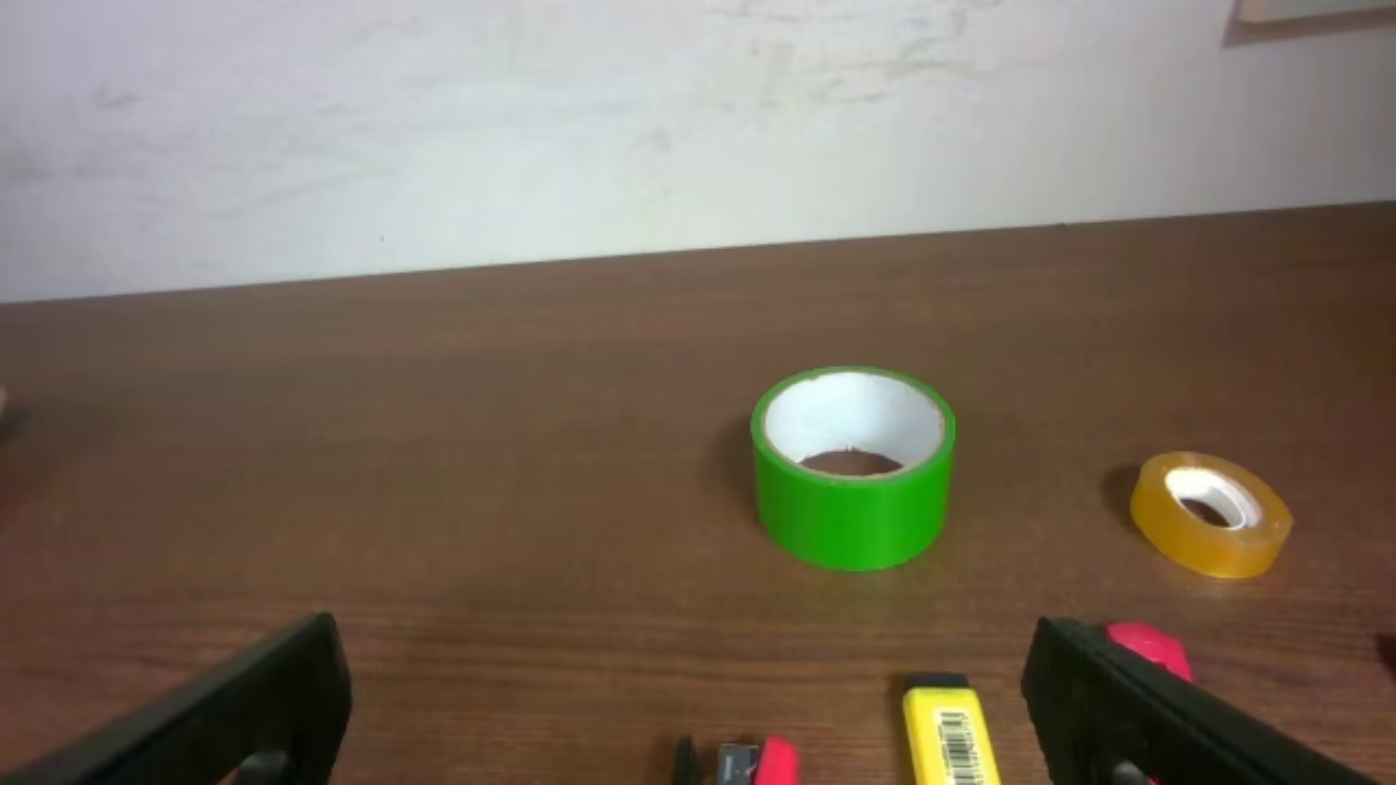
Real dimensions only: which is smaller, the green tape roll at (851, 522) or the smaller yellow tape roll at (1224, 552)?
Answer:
smaller yellow tape roll
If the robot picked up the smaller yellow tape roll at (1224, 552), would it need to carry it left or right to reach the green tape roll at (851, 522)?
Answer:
left
